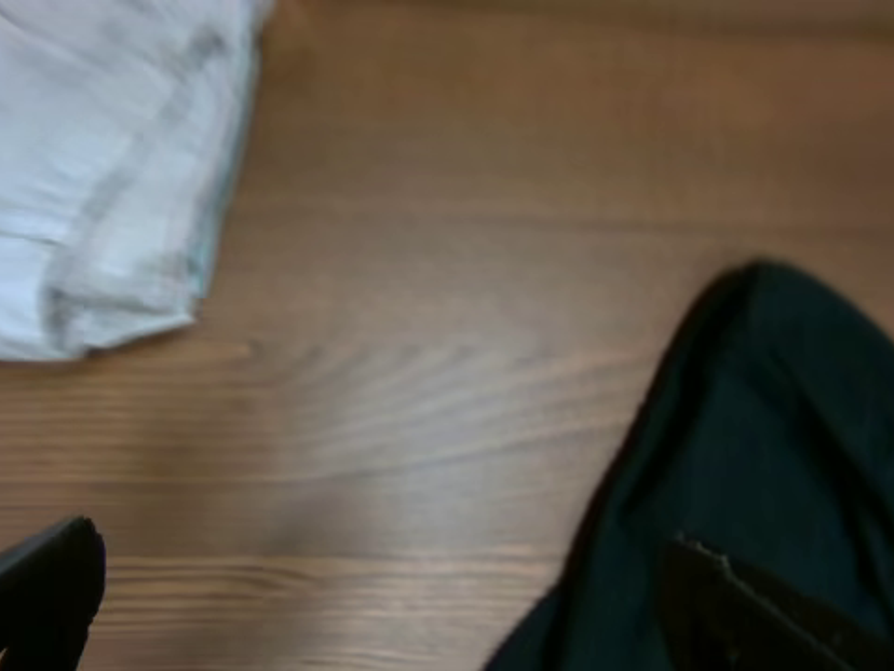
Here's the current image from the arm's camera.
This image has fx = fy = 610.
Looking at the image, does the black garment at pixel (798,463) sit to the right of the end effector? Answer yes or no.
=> yes
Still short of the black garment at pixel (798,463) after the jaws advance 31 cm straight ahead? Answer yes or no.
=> no
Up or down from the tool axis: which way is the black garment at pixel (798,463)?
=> down
